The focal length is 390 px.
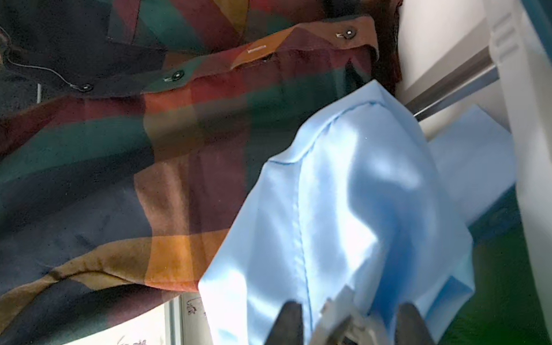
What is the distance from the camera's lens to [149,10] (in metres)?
0.402

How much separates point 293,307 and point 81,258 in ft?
1.131

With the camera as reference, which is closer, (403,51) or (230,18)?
(403,51)

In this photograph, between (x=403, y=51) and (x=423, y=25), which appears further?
(x=403, y=51)

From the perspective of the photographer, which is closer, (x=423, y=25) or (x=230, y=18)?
(x=423, y=25)

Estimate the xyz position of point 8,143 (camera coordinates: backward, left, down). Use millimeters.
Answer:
(-401, 234, -29)

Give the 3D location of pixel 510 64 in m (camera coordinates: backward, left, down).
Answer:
(-0.129, -0.088, -0.037)

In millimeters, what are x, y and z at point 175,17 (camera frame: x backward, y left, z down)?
(-402, 100, -149)

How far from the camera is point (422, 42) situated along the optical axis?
30.5 centimetres

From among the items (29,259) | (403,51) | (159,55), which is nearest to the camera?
(403,51)

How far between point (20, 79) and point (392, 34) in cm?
36.9

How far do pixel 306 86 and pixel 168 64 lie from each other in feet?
0.480

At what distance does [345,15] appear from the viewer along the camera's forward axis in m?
0.363

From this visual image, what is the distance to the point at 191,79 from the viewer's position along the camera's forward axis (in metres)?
0.370

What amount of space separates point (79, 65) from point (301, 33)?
0.721 feet

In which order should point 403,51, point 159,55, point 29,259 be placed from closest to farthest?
point 403,51 → point 29,259 → point 159,55

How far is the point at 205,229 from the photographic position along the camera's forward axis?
1.166ft

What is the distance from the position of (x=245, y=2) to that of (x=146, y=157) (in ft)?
0.566

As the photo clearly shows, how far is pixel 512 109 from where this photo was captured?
133 mm

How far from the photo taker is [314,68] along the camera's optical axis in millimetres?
354

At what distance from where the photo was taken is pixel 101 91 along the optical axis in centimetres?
39.5

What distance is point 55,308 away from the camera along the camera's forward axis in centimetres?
40.9

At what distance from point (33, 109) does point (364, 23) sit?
317mm
